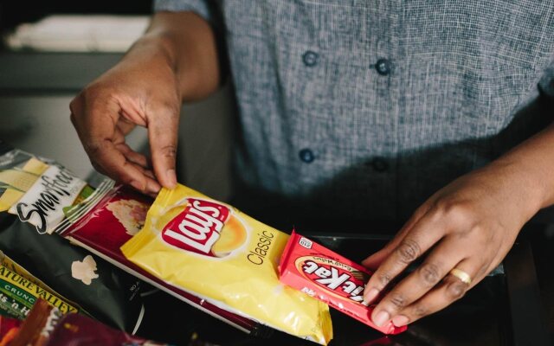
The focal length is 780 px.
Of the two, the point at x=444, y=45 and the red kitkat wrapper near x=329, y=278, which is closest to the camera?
red kitkat wrapper near x=329, y=278

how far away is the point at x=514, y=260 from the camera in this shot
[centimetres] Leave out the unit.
56.6

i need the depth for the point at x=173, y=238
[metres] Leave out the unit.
0.537

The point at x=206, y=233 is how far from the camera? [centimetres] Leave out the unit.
54.8

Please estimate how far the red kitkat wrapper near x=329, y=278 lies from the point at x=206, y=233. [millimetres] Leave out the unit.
91

